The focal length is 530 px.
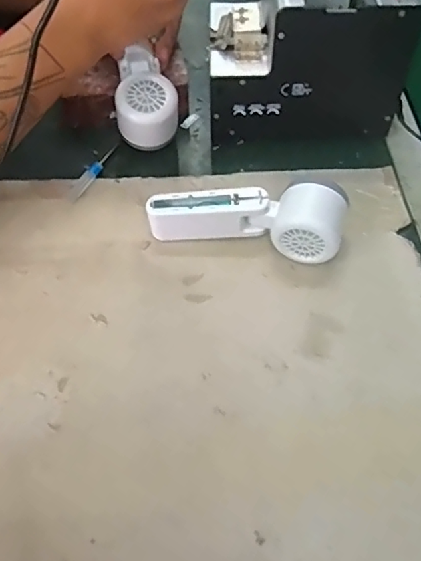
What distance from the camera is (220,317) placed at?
0.44 metres

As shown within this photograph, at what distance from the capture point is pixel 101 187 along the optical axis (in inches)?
20.15

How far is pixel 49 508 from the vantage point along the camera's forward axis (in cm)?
35.6

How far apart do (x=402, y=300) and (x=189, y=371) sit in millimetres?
185

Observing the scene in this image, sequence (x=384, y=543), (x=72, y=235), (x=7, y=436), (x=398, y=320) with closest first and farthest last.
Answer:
(x=384, y=543), (x=7, y=436), (x=398, y=320), (x=72, y=235)

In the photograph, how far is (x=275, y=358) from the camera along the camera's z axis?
419 millimetres

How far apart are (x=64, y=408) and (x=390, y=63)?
1.289 feet

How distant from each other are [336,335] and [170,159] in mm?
249

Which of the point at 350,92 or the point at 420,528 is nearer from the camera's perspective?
the point at 420,528

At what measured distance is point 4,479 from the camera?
0.37 m

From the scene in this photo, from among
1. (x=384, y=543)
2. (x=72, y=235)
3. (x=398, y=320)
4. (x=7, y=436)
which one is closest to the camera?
(x=384, y=543)

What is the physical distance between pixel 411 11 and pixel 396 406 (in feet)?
1.03

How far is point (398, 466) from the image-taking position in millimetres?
369

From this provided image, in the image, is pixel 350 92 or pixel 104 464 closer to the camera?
pixel 104 464

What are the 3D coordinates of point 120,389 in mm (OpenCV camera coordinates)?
(-67, 80, 400)

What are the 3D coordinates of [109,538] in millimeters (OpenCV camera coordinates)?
(-64, 163, 345)

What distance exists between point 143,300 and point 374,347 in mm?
188

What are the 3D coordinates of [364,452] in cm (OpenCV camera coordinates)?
(10.8, 12.1, 37.7)

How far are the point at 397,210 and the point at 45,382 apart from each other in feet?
1.12

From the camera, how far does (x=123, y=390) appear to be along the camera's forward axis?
0.40 m

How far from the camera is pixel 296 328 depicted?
17.10 inches

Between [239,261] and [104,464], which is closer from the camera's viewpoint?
[104,464]

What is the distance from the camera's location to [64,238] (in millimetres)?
475
